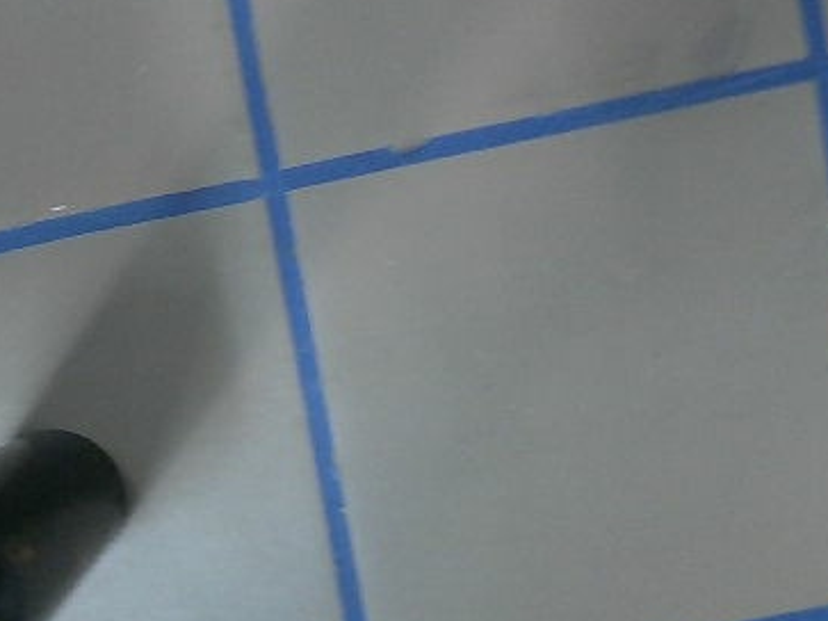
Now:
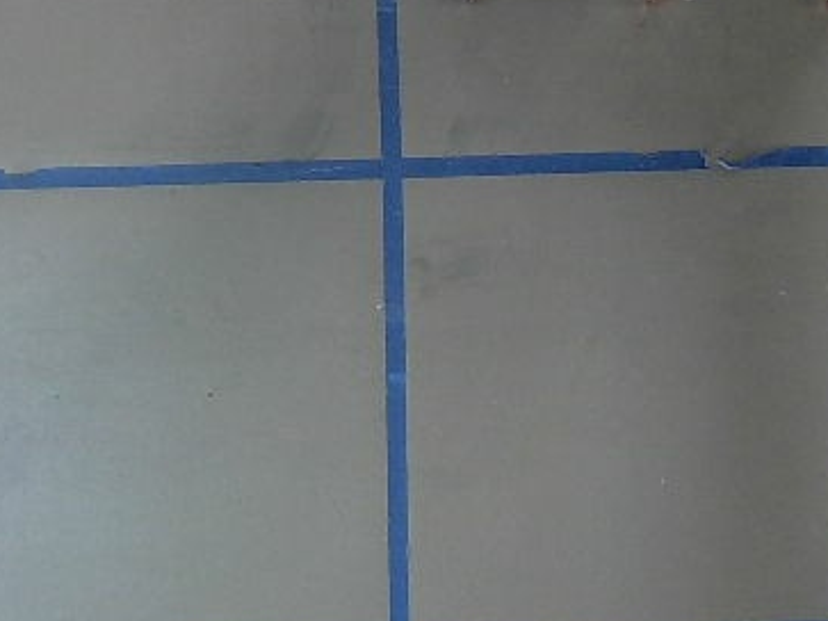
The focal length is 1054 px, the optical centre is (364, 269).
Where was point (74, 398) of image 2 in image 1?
[505, 386]
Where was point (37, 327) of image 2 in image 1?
[452, 314]
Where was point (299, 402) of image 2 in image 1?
[758, 348]
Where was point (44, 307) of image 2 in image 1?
[456, 290]
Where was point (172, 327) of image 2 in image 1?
[602, 289]
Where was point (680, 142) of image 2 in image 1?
out of view
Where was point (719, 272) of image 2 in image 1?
out of view
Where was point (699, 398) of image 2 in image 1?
out of view
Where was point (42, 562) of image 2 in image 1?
[497, 576]
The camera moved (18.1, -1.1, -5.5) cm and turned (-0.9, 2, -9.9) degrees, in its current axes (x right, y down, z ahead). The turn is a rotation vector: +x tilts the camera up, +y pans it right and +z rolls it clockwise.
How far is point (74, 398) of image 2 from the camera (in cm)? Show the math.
Match in image 1: (505, 386)
Lens distortion: small
Corrected for the turn = (505, 386) rotated by (0.9, -2, 9.9) degrees = (447, 388)
Parallax in x = 447 - 74 = 373 px
Pixels from centre = 447 - 364 = 83 px
Depth = (focal length × move right - pixels from centre × move ahead) / parallax = (1054 × 18.1 - 83 × (-5.5)) / 373 = (19077.4 - (-456.5)) / 373 = 19533.9 / 373 = 52.4 cm
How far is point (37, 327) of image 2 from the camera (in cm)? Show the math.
Match in image 1: (452, 314)
Lens distortion: small
Corrected for the turn = (452, 314) rotated by (0.9, -2, 9.9) degrees = (408, 309)
Parallax in x = 408 - 37 = 371 px
Pixels from centre = 408 - 364 = 44 px
Depth = (focal length × move right - pixels from centre × move ahead) / parallax = (1054 × 18.1 - 44 × (-5.5)) / 371 = (19077.4 - (-242)) / 371 = 19319.4 / 371 = 52.1 cm
